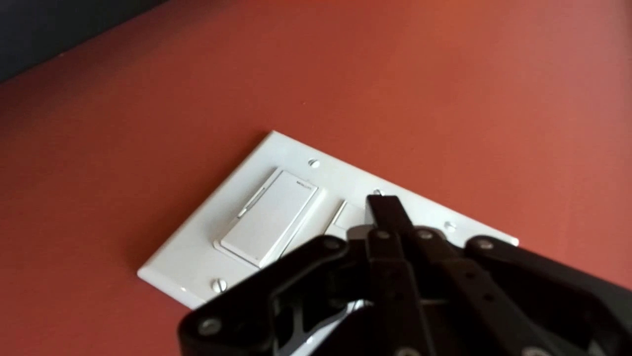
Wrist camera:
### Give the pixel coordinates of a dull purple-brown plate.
There isn't a dull purple-brown plate in this view.

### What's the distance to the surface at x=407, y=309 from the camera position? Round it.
Around 8 cm

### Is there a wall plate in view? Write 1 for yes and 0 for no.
1

